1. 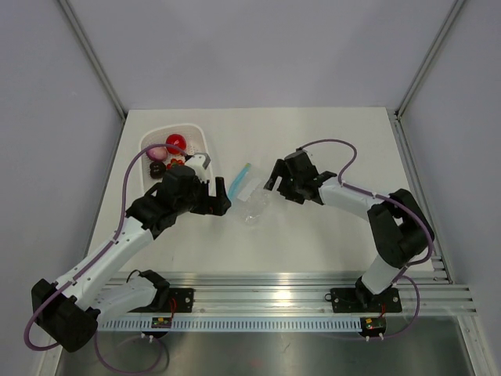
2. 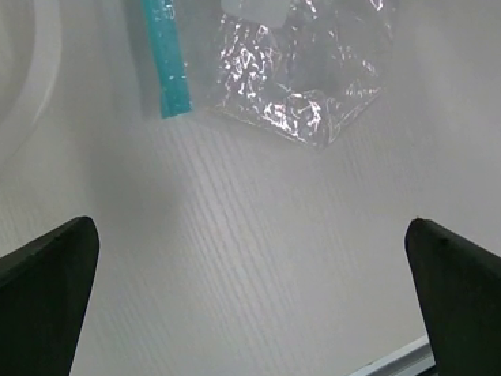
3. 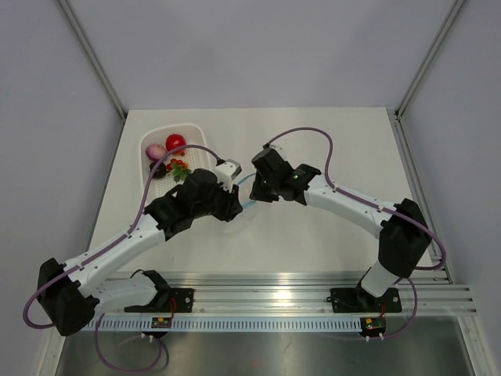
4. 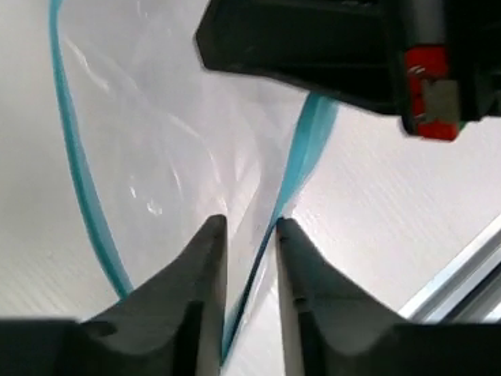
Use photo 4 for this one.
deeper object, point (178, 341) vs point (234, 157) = Point (234, 157)
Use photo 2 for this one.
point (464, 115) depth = 14 in
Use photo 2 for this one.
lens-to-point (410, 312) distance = 14 in
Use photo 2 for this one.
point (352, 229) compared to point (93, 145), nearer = Point (93, 145)
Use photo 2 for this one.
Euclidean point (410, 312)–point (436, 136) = 5 in
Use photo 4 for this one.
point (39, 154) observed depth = 12 in
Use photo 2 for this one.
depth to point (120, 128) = 12 in
